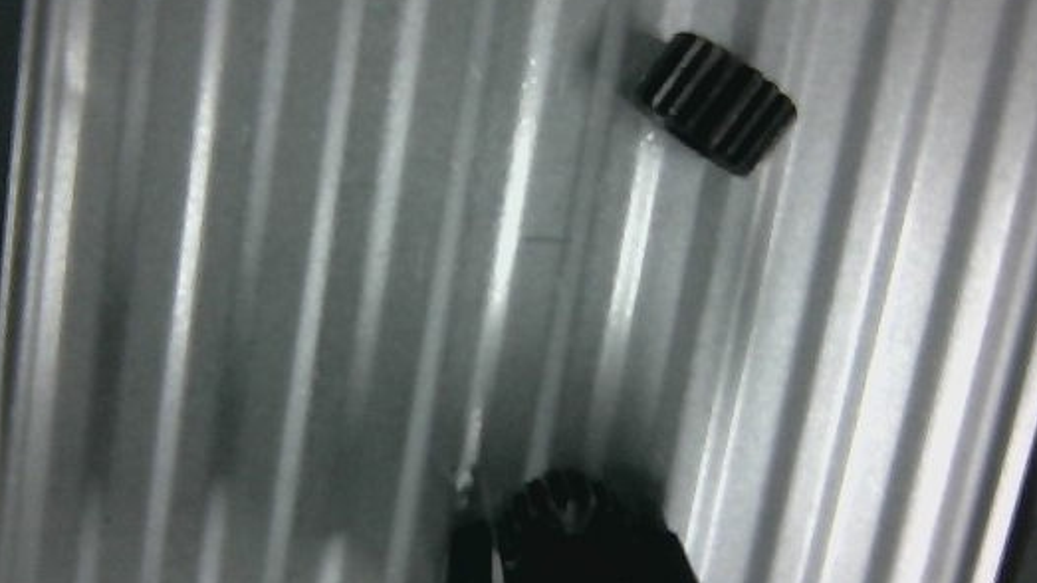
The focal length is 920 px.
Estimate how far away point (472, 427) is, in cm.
15.2
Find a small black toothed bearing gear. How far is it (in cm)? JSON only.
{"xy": [562, 526], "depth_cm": 14.6}
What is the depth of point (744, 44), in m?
0.143
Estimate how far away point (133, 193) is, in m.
0.145
